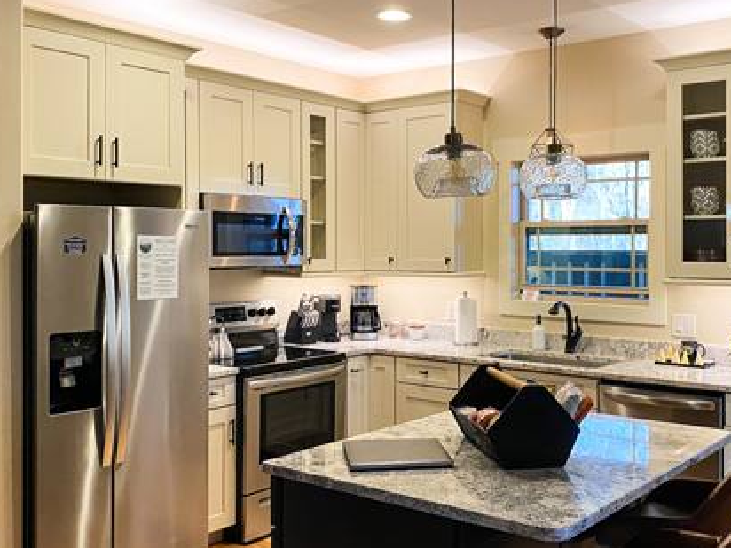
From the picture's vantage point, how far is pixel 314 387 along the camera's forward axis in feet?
14.7

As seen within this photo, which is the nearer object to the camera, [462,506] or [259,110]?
[462,506]

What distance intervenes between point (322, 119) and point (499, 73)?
1.14m

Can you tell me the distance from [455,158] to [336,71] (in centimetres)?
323

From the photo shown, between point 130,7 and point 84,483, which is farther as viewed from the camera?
point 130,7

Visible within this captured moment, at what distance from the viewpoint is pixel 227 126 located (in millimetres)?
4405

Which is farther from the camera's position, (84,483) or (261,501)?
(261,501)

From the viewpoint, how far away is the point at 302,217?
4.79 meters

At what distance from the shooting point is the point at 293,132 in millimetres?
4799

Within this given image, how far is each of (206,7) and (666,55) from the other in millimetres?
2414

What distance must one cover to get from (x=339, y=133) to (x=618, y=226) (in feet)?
5.86

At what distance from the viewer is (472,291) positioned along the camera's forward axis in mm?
5108

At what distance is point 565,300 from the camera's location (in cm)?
471

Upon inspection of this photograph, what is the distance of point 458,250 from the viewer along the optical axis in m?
4.84

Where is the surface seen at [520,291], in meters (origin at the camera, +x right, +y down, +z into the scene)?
(0.94, 0.11, 4.95)

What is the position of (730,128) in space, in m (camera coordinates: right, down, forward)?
(1.72, -0.69, 3.78)

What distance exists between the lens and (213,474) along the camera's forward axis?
159 inches

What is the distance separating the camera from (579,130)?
4642mm

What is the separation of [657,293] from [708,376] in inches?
28.9

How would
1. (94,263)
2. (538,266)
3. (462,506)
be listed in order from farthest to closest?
(538,266) > (94,263) > (462,506)

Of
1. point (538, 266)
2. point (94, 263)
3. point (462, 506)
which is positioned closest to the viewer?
point (462, 506)

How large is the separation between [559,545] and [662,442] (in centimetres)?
50

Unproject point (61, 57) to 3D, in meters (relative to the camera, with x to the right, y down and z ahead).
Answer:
(-1.25, -0.89, 3.41)
